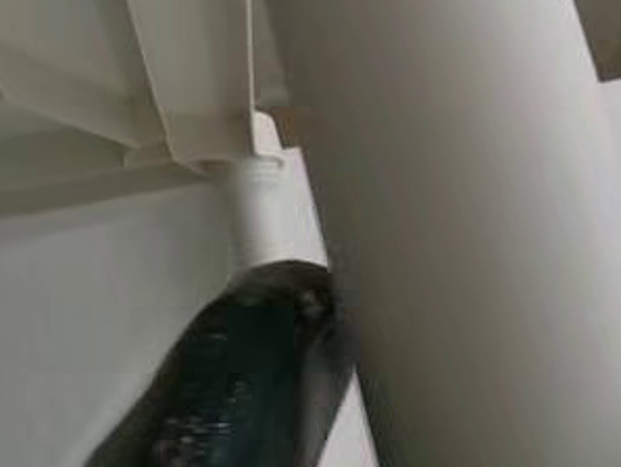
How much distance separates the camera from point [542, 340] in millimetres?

Maybe 70 millimeters.

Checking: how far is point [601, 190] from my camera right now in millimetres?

Looks like 73 millimeters.

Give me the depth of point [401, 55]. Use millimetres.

Depth: 74 millimeters.

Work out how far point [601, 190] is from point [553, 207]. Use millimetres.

Around 5 millimeters, point to point.

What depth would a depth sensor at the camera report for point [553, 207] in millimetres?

Depth: 73 millimeters.

